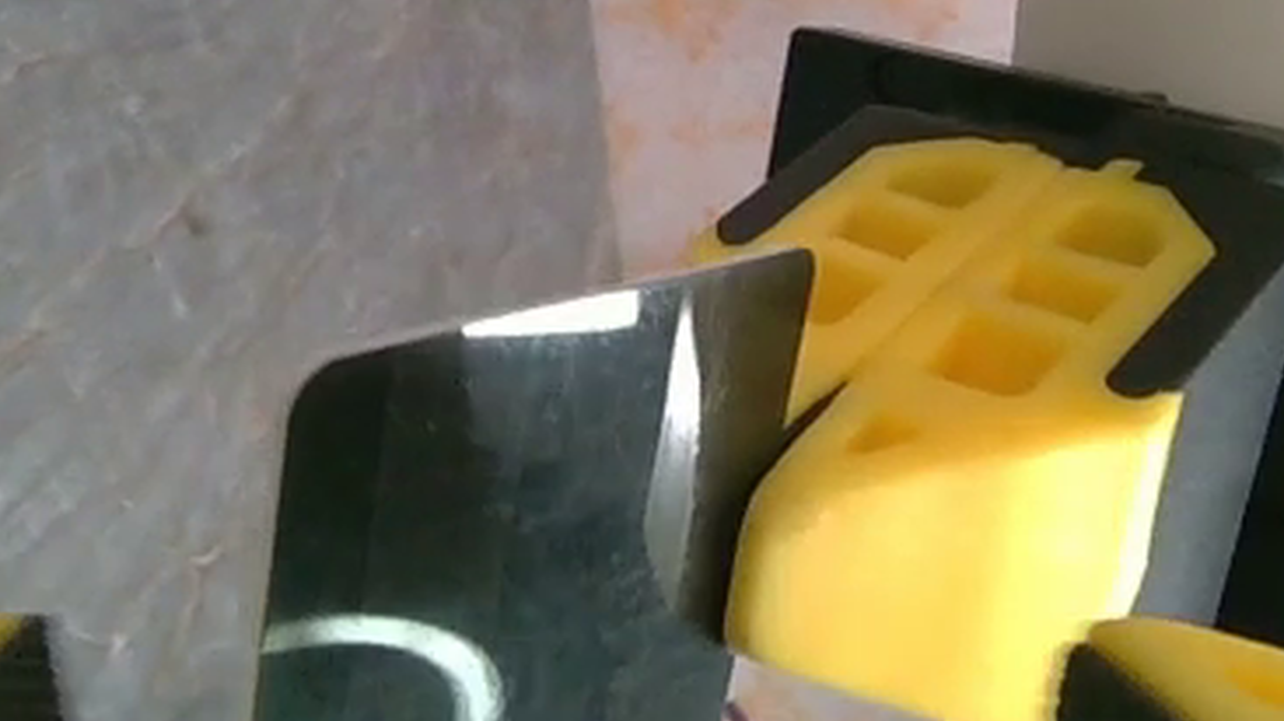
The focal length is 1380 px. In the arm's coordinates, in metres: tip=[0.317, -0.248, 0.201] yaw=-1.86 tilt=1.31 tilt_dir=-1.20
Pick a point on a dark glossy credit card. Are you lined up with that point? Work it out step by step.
Dark glossy credit card: pixel (488, 694)
Going straight down, the gripper lands at: (531, 676)
Gap right in the picture ~ -0.002 m
Gap up in the picture ~ -0.001 m
Picture right, in the arm's axes = (cos(yaw), sin(yaw)) = (cos(-1.86), sin(-1.86)) = (-0.285, -0.958)
Picture up, in the arm's axes = (-sin(yaw), cos(yaw)) = (0.958, -0.285)
Move = gap right * picture right + gap up * picture up = -0.002 * (-0.285, -0.958) + (-0.001) * (0.958, -0.285) = (0.000, 0.002) m
Goal = tip + move = (0.317, -0.248) + (0.000, 0.002) = (0.317, -0.246) m
Length of the move = sqrt(0.000**2 + 0.002**2) = 0.002 m
Lined up (within 0.02 m)? 0.002 < 0.02, so yes
